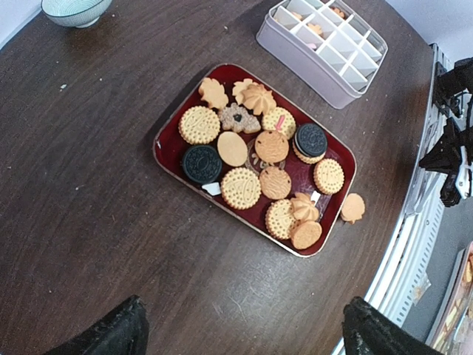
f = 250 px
1. As pictured, is the pale ribbed bowl located at column 81, row 14 to the left or the right of the gripper fingers?
a. left
b. right
a.
2. Versus the red tray located at column 170, row 147, is the pale ribbed bowl located at column 81, row 14 further right or further left in the image?
a. right
b. left
b.
3. Down or up: in the picture, where is the pale ribbed bowl located at column 81, row 14 compared with the red tray located at column 170, row 147?
a. up
b. down
a.
